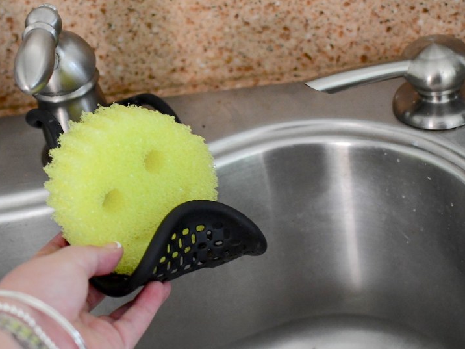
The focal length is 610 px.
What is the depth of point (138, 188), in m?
0.436
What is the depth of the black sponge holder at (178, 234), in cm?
41.6
